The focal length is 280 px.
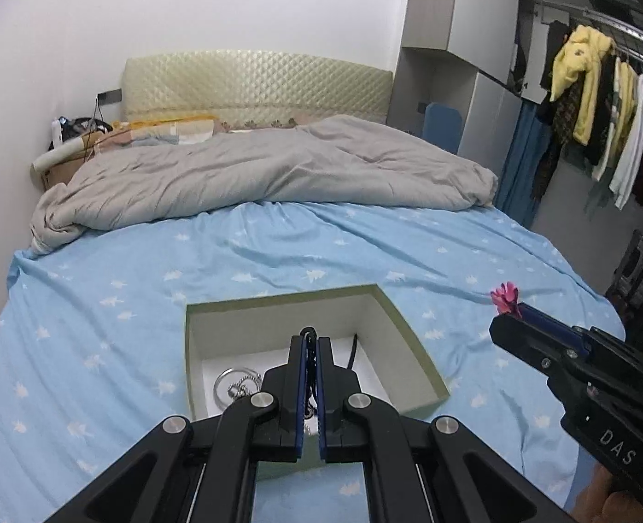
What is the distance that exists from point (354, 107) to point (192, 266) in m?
1.704

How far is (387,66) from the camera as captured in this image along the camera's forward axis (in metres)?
1.717

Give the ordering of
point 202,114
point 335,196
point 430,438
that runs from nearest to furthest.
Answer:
point 430,438, point 335,196, point 202,114

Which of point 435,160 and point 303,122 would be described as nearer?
point 435,160

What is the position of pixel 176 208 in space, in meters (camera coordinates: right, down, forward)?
(-0.346, -0.130, 0.612)

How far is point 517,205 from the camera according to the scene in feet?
6.781

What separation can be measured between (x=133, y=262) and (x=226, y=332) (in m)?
0.310

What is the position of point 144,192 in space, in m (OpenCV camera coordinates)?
(-0.446, -0.180, 0.605)

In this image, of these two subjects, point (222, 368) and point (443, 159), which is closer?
point (222, 368)

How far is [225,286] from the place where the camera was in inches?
18.47

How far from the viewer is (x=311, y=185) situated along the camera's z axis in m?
0.743

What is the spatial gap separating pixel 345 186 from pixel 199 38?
1438mm

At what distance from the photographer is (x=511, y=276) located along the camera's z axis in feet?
2.124

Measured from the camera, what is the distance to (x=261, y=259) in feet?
1.772

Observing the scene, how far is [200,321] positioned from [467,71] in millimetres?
2201

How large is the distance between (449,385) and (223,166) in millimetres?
735

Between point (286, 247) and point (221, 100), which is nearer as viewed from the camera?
point (286, 247)

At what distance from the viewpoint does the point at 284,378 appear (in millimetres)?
91

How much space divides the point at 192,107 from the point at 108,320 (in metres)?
1.485

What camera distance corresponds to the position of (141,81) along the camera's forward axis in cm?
114.5

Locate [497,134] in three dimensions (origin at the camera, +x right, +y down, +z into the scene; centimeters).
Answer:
(142.7, -103.1, 180.4)

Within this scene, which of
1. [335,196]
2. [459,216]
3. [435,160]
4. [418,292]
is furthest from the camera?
[435,160]

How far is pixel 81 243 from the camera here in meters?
0.491
